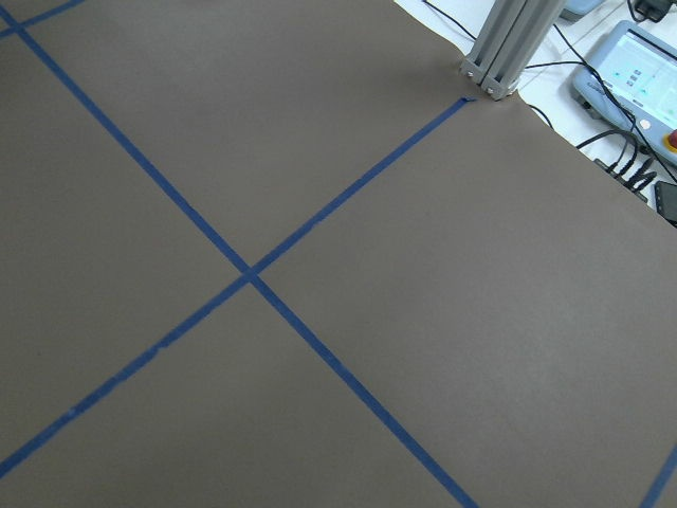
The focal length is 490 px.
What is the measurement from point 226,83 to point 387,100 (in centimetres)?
18.8

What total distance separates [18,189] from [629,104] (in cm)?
82.3

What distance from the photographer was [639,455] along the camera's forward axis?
446 millimetres

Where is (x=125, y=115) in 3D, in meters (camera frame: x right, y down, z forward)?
(-0.229, -0.146, 0.522)

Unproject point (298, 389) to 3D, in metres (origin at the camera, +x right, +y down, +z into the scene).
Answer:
(-0.036, 0.120, 0.428)

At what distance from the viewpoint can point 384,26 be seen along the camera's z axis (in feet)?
2.083

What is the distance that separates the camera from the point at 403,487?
0.407 meters

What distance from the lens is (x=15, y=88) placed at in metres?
0.517

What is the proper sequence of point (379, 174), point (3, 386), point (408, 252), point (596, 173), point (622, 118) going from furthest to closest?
point (622, 118) → point (596, 173) → point (379, 174) → point (408, 252) → point (3, 386)

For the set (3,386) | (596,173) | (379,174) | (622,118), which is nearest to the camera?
(3,386)

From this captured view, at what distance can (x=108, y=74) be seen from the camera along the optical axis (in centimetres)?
54.1

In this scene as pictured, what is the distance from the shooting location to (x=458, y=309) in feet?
1.581

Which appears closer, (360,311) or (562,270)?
(360,311)

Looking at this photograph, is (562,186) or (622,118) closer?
(562,186)

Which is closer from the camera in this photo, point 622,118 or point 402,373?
point 402,373

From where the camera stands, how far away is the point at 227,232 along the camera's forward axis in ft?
1.581

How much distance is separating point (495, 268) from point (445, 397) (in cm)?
14.7

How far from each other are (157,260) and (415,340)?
0.254m

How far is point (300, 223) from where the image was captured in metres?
0.497

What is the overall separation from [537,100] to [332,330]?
0.542 m

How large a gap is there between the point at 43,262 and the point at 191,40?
0.308m

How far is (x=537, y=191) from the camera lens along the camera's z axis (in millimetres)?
557

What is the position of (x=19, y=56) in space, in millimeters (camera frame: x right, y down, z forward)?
(-352, -215, 534)
